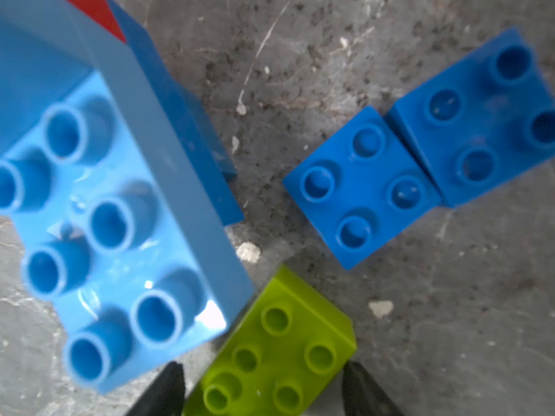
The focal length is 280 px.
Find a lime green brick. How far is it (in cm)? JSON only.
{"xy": [291, 345], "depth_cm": 8.3}
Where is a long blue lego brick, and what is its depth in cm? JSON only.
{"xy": [480, 124], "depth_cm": 7.0}
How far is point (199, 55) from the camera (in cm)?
10.3
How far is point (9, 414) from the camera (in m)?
0.138
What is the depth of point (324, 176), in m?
0.078
